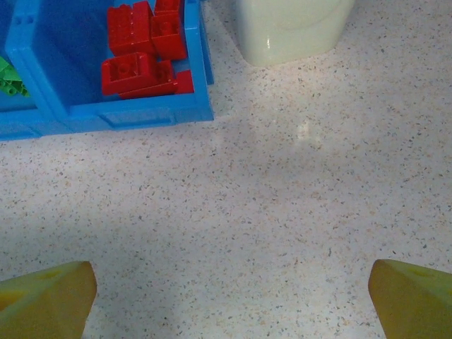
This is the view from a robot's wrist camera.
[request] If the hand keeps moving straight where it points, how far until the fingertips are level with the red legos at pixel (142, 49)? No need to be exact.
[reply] approximately 29 centimetres
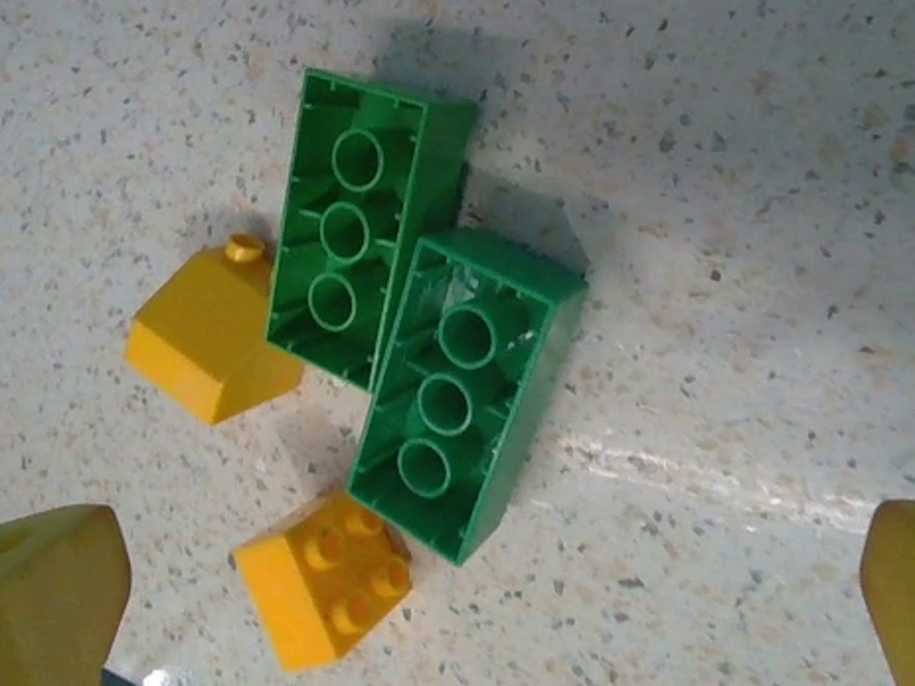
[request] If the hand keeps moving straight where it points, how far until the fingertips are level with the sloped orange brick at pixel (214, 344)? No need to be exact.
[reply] approximately 9 centimetres
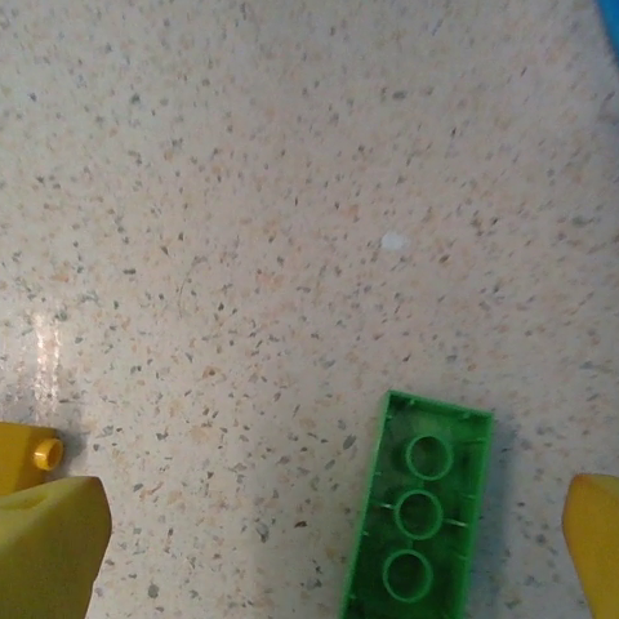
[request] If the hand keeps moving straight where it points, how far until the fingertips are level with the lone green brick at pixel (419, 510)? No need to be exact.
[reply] approximately 4 centimetres
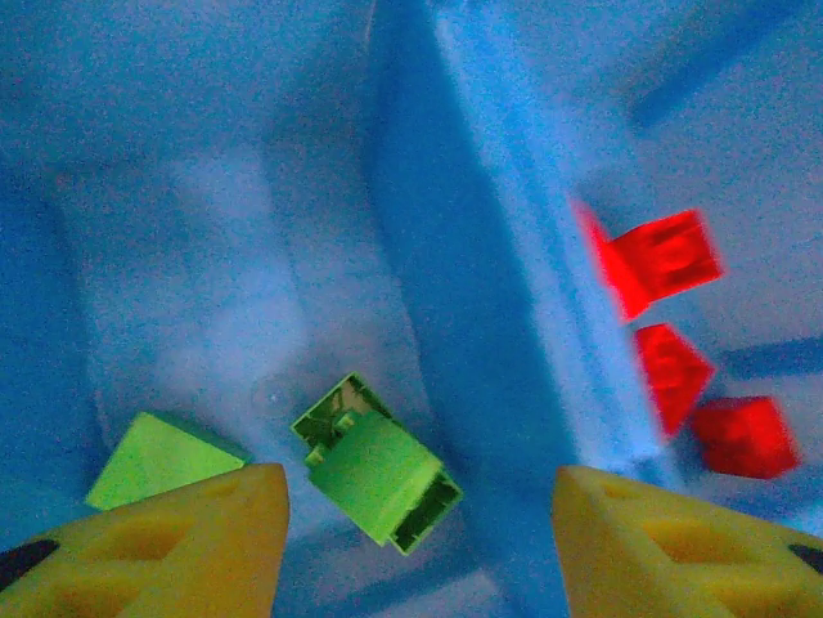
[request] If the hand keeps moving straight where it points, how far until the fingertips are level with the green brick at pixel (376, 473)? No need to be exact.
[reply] approximately 5 centimetres
